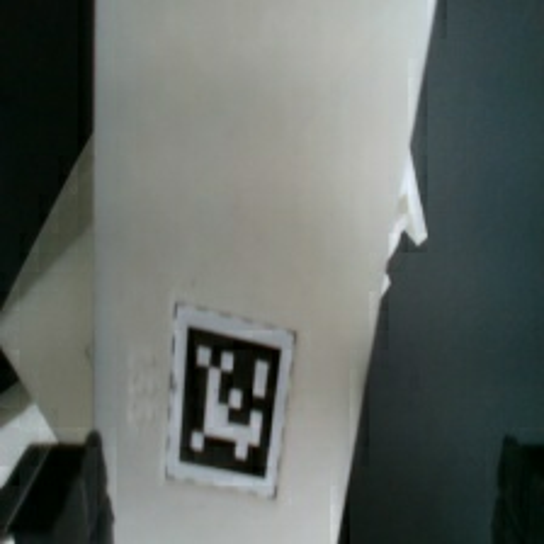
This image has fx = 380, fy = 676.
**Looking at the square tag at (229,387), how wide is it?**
2.7 cm

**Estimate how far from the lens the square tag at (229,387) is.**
8.6 cm

